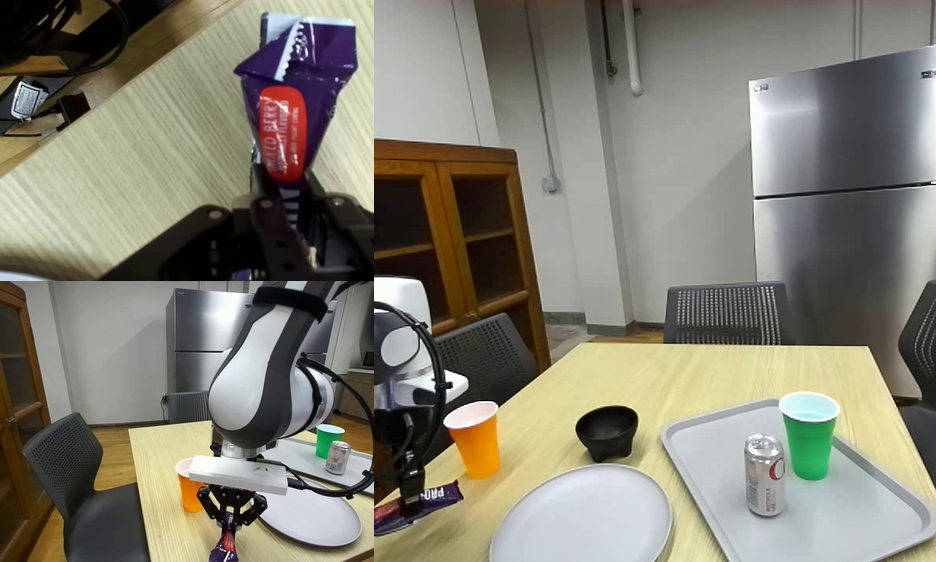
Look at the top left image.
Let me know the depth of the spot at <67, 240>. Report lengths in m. 0.238 m
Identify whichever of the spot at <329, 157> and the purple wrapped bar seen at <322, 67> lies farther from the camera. the spot at <329, 157>
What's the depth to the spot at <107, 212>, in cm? 23.2 cm
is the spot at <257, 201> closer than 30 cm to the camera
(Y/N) Y
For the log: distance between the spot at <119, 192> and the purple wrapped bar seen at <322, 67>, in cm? 14.7 cm
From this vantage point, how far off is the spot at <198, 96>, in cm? 21.6 cm
